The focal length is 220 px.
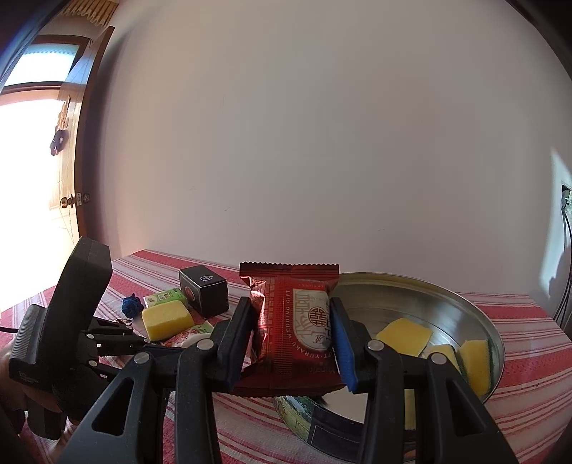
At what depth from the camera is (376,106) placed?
13.20 inches

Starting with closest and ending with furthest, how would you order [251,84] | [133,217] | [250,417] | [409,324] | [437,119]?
[250,417]
[409,324]
[437,119]
[251,84]
[133,217]

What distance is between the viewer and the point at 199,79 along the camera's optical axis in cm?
42.9

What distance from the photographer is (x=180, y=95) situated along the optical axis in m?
0.46

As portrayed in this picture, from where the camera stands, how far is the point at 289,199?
44.6cm

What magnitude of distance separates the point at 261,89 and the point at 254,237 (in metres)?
0.34

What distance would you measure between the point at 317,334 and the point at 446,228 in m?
0.40

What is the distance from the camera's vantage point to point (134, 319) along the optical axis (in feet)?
0.93

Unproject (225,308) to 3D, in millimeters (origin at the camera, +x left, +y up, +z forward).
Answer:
(99, -99, 331)

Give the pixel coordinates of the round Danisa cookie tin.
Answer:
(475,310)

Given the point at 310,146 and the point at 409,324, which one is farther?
the point at 310,146

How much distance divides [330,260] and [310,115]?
0.30 m

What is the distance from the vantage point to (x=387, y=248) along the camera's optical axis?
1.333 ft

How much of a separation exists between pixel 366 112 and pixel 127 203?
2.641ft

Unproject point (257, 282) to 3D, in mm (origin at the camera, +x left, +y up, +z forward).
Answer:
(17, -21, 122)

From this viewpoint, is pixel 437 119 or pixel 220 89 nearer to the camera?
pixel 437 119

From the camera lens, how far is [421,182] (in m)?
0.35

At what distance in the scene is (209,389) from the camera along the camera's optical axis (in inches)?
2.55

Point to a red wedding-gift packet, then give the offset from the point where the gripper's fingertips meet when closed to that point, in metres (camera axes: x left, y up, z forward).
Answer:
(296, 324), offset (-0.003, -0.002, -0.027)
